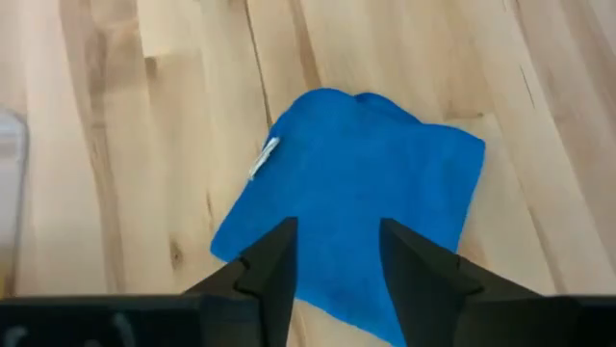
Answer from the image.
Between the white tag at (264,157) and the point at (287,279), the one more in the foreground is the point at (287,279).
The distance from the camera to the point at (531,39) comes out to 10.2 in.
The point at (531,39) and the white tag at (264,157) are 9.6 in apart.
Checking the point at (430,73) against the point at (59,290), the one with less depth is the point at (59,290).
